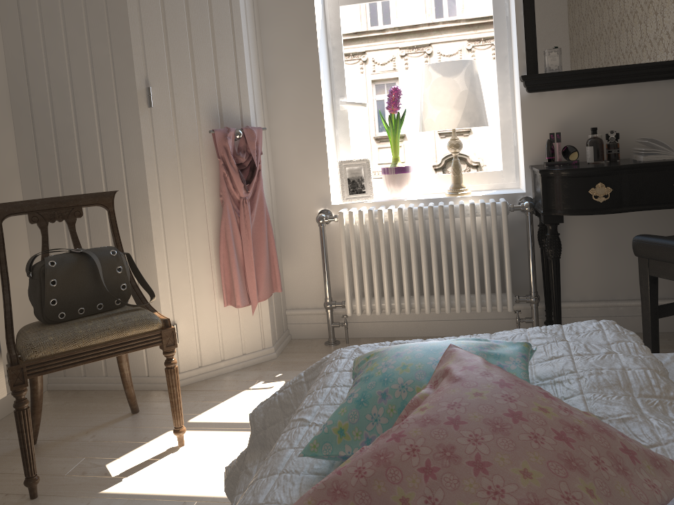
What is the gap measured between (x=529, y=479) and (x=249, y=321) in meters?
2.32

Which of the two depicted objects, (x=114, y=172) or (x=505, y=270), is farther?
(x=505, y=270)

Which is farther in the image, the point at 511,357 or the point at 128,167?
the point at 128,167

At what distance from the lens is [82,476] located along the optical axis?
205 cm

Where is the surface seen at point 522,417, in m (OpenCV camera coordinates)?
(0.22, 0.20, 0.75)

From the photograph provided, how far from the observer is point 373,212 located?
294cm

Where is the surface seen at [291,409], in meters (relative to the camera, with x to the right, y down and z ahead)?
(-0.11, 0.38, 1.52)

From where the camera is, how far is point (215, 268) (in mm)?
2784

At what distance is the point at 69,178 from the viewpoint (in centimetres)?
263

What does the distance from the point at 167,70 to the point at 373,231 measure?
1.19 meters

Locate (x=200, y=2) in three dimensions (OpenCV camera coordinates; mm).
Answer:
(-604, -1106, 2602)

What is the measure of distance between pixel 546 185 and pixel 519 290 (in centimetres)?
64

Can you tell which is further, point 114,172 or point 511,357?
point 114,172

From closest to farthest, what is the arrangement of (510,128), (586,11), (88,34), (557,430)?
(557,430) < (88,34) < (586,11) < (510,128)

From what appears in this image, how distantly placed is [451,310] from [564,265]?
58 centimetres

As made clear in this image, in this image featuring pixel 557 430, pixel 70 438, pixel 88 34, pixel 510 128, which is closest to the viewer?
pixel 557 430

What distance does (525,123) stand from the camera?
9.33 feet

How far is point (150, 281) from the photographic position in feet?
8.68

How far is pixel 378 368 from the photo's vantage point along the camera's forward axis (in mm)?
1053

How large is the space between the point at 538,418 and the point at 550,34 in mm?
2440

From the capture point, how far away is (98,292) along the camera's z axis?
212 centimetres

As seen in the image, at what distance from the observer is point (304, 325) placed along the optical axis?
323cm

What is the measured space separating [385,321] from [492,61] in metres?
1.44
